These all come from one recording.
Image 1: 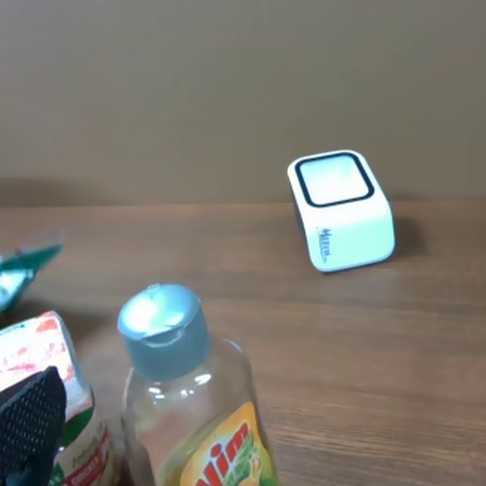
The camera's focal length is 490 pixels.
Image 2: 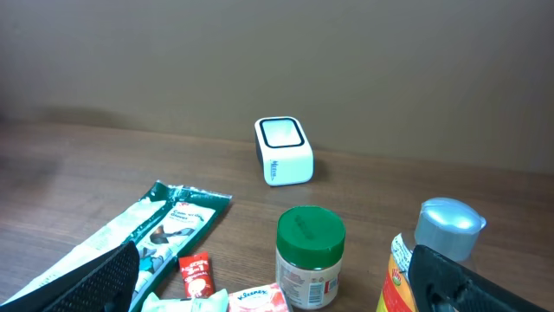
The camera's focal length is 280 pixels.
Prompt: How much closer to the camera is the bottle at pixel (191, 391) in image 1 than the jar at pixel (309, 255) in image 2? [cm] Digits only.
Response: 6.2

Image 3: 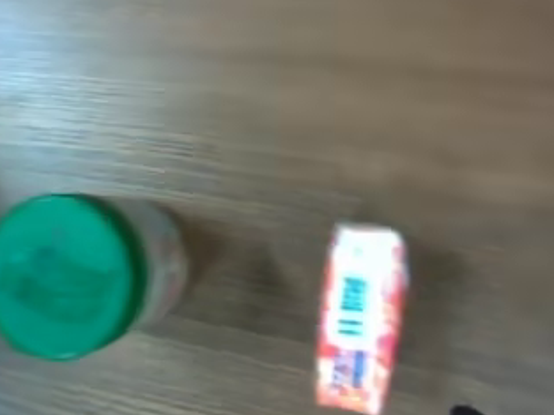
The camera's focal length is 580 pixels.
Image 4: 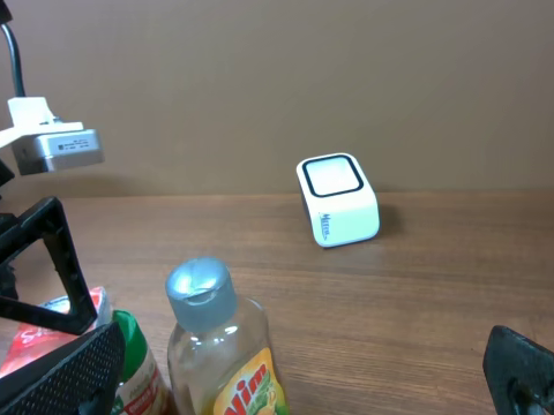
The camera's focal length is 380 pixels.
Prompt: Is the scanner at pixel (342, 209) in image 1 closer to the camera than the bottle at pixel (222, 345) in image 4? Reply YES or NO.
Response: NO

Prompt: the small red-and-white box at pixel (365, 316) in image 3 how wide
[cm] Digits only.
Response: 3.2

